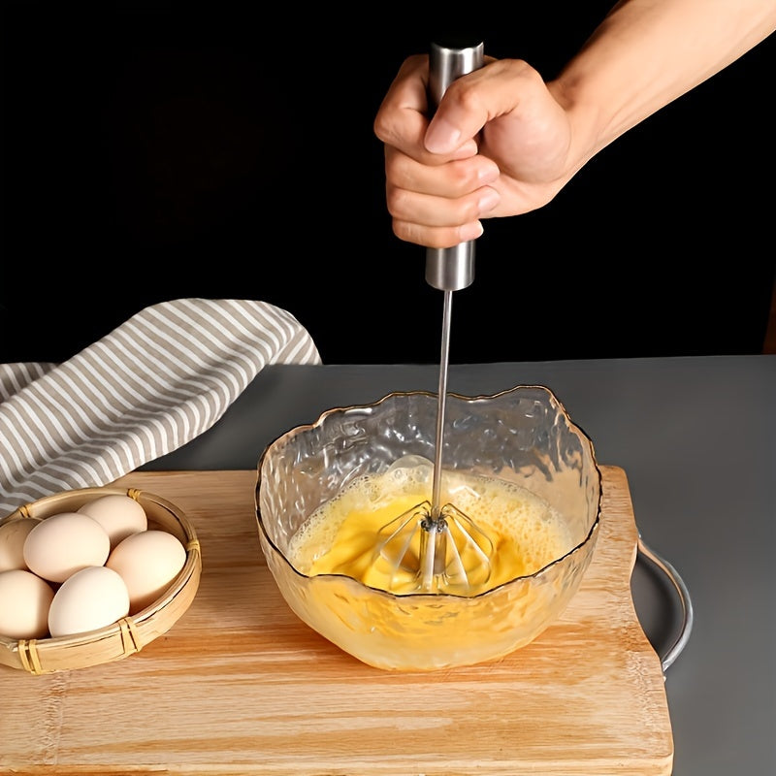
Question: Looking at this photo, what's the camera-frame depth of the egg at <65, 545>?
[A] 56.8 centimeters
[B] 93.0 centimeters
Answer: [B] 93.0 centimeters

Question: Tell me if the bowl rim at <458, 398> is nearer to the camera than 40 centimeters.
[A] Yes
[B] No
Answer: [B] No

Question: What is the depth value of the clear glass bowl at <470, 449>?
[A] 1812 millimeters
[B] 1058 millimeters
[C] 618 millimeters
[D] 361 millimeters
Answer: [B] 1058 millimeters

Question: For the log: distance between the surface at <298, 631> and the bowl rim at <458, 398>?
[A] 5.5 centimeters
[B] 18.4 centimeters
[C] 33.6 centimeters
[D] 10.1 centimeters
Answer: [B] 18.4 centimeters

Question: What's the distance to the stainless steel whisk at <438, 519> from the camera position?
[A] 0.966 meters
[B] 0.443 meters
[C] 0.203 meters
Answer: [A] 0.966 meters

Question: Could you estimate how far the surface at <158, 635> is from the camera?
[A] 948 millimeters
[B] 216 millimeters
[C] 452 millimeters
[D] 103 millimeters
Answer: [A] 948 millimeters

